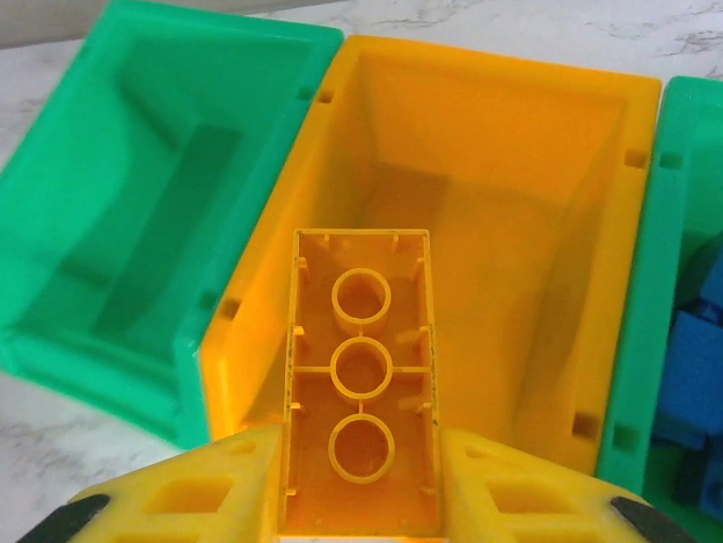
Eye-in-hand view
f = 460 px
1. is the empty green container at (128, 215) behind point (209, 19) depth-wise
Yep.
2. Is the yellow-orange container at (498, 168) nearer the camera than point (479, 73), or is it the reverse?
Point (479, 73).
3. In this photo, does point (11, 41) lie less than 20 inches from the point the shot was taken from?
Yep.
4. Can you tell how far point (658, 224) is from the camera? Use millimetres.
Approx. 140 millimetres.
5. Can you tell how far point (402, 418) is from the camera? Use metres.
Approx. 0.097 metres.
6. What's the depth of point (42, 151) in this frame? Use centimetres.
Approx. 19.5 centimetres.
